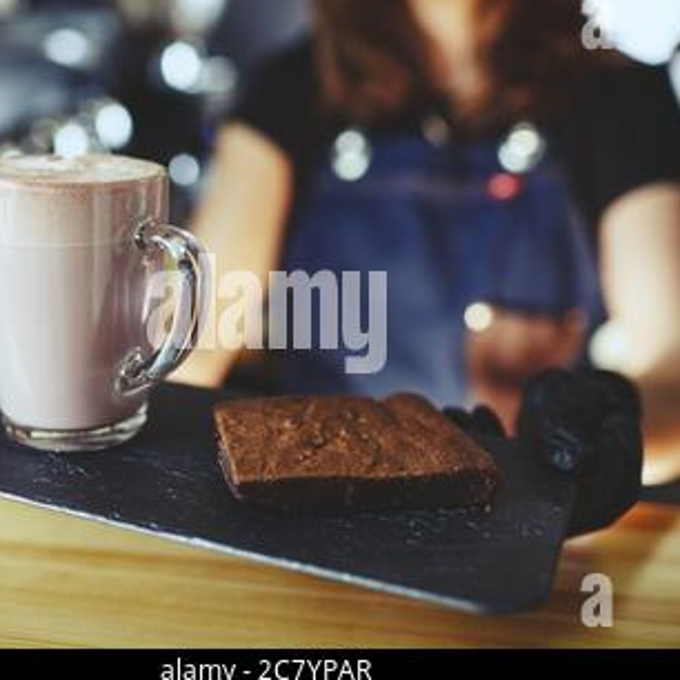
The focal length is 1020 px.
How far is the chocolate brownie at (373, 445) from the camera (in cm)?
64.4
